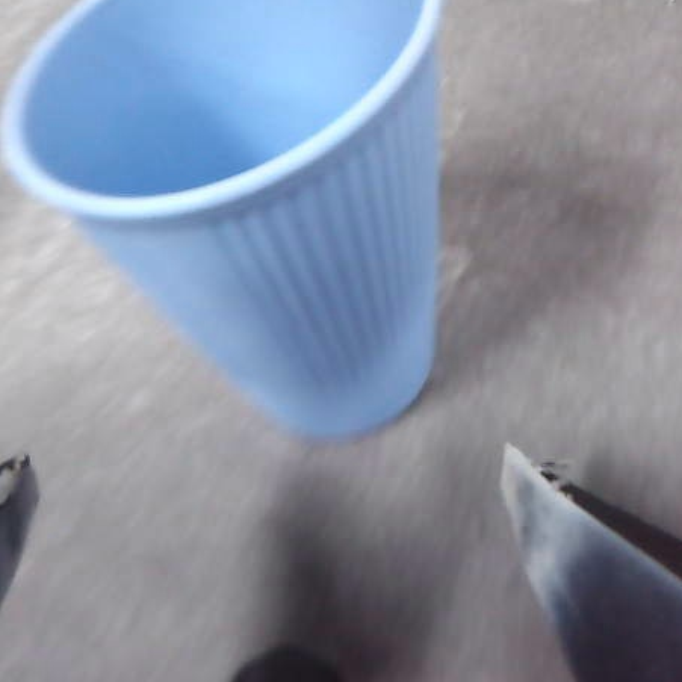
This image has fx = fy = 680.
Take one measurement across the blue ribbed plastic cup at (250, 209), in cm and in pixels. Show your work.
Actual span ≈ 7.2 cm
Endpoints: (61, 209), (436, 209)
Apparent span = 436 − 61 = 375 px
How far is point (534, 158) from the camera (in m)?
0.234
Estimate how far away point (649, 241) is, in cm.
20.3
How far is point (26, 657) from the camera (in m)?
0.183
